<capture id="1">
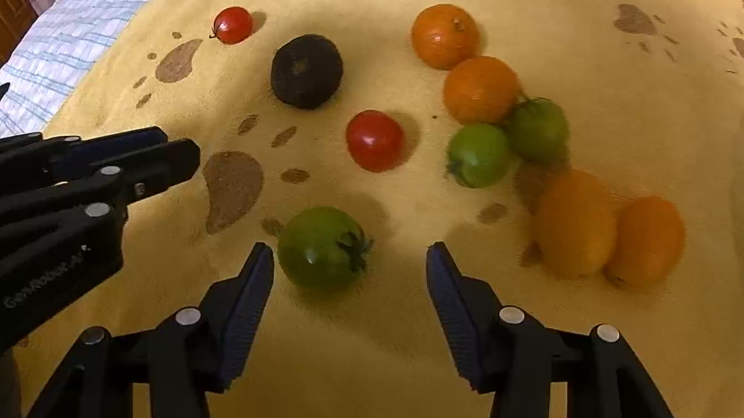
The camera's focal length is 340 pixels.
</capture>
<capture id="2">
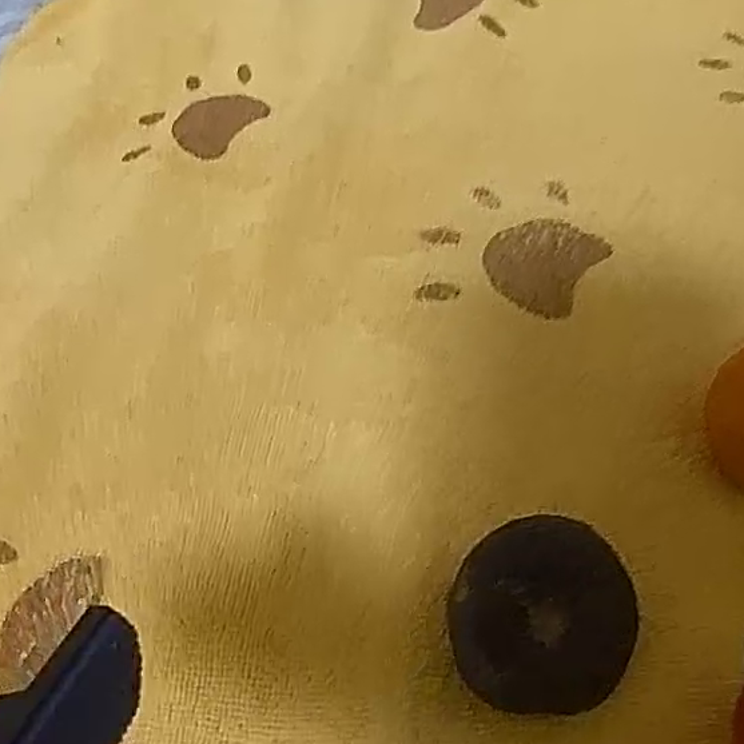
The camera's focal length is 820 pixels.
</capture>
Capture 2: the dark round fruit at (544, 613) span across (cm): 3.9
